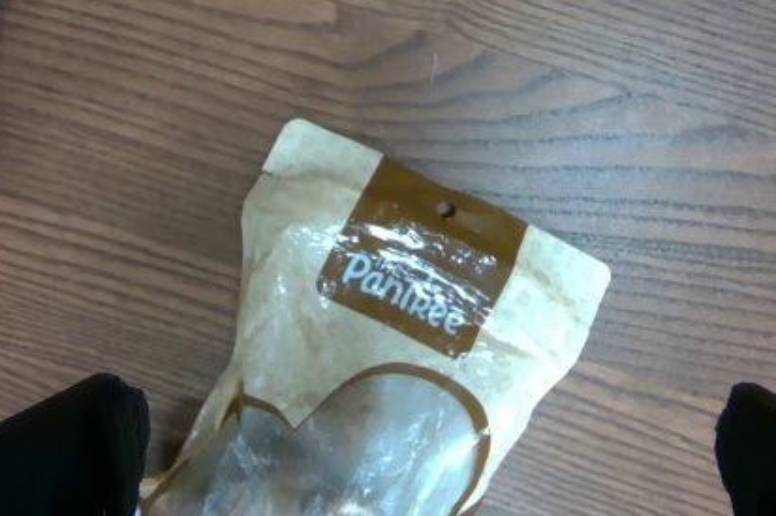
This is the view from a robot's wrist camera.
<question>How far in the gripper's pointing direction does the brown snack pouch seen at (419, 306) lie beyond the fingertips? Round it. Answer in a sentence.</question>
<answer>The approach-axis offset between the TCP and the brown snack pouch seen at (419, 306) is 13 centimeters.</answer>
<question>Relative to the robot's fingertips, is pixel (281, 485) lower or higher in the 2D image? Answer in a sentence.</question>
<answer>In the 2D image, pixel (281, 485) appears lower than the robot's fingertips.</answer>
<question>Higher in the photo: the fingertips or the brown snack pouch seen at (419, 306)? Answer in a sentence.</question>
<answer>The brown snack pouch seen at (419, 306) is higher in the photo.</answer>
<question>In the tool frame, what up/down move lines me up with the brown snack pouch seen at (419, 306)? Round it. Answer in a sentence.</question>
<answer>In gripper coordinates, the vertical correction needed to align with the brown snack pouch seen at (419, 306) is 8 centimeters down.</answer>
